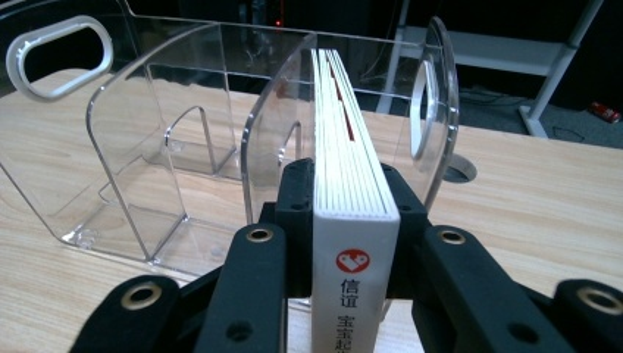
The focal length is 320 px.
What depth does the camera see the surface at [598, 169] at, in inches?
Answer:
Around 12.6 in.
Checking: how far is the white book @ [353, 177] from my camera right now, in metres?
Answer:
Roughly 0.083 m.
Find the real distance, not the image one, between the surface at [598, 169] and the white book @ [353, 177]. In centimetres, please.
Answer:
~36.7 cm
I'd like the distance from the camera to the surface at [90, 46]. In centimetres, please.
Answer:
Looks like 22.7 cm.
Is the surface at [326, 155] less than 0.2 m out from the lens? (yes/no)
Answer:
yes
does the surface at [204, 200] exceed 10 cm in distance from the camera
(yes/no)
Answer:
yes
